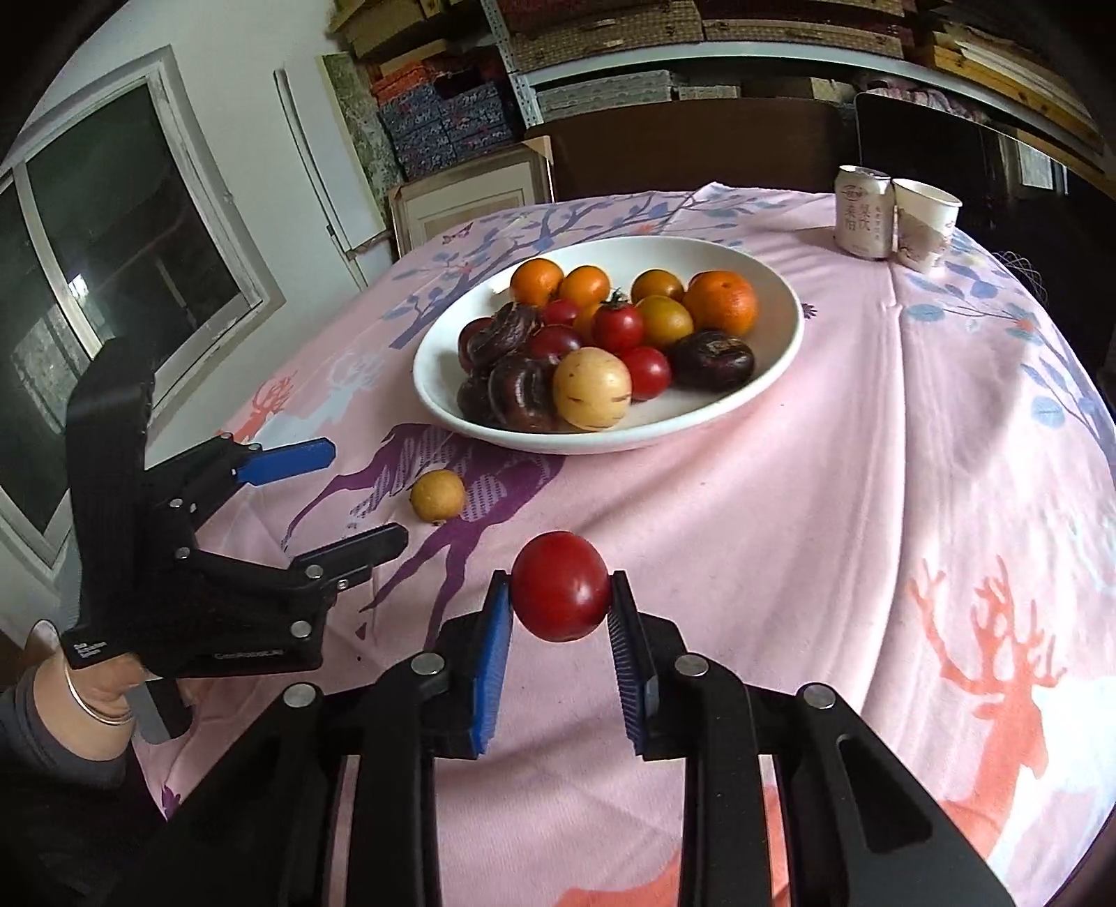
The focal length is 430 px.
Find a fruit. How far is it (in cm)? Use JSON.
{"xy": [559, 578], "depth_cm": 11.0}
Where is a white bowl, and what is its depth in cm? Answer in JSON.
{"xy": [439, 338], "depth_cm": 30.0}
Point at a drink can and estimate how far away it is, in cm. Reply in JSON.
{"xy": [865, 197], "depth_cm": 25.8}
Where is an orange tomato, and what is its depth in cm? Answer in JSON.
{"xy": [536, 278], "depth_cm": 29.9}
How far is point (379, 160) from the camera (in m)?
1.190
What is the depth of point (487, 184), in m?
1.102
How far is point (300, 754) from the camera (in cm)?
4.8
